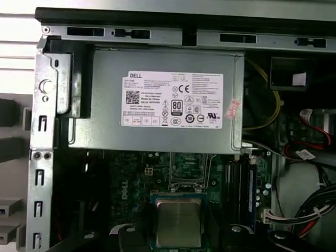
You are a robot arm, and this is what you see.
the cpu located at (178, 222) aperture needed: 28mm
